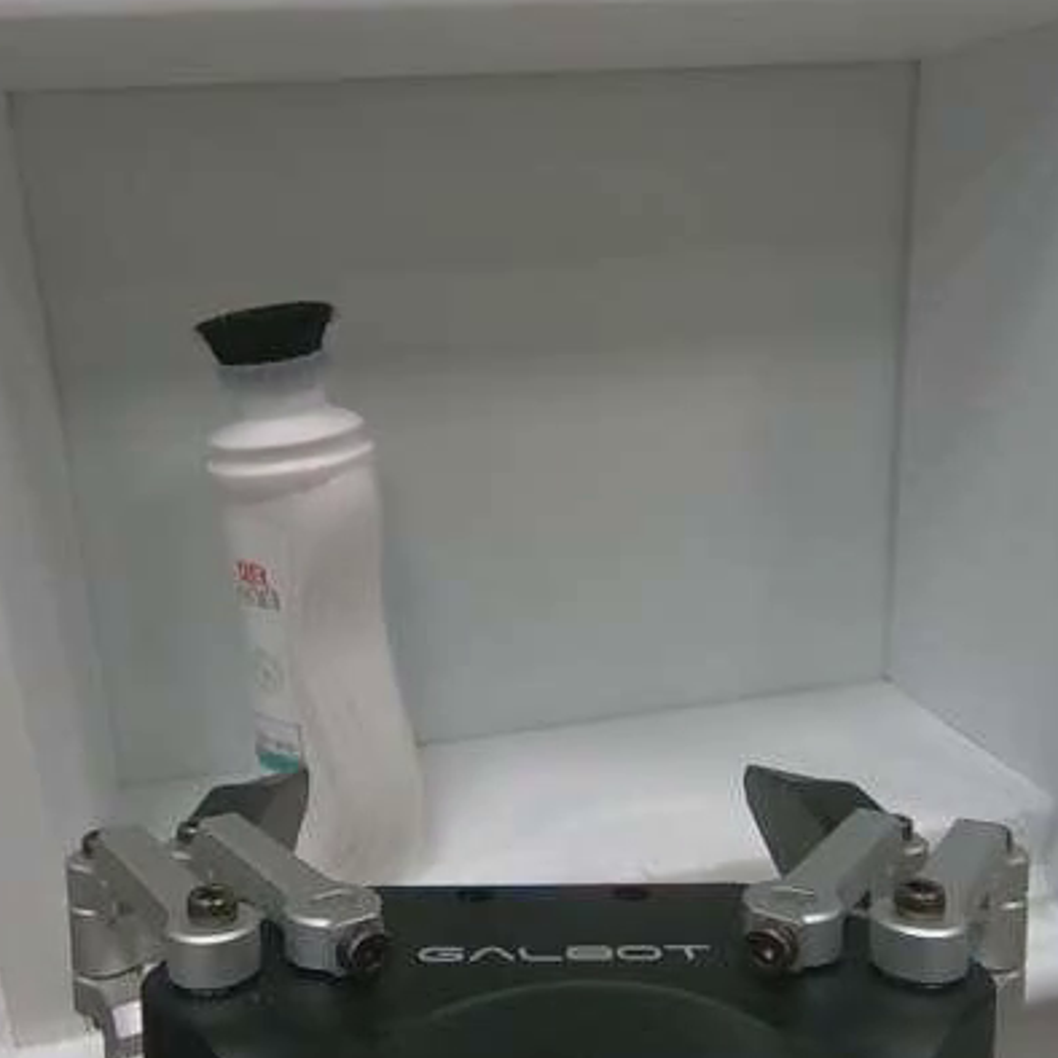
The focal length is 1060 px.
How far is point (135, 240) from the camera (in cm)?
29.1
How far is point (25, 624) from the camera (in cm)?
23.9
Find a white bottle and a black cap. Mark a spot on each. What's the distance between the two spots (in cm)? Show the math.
White bottle: pixel (294, 468), depth: about 23.9 cm
Black cap: pixel (275, 334), depth: about 23.8 cm
Offset in the image plane: about 3.0 cm
Depth offset = 23.9 - 23.8 = 0.1 cm
Straight-line distance = sqrt(offset in the image plane^2 + depth offset^2) = sqrt(3.0^2 + 0.1^2) = 3.0 cm
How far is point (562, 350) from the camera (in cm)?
32.6
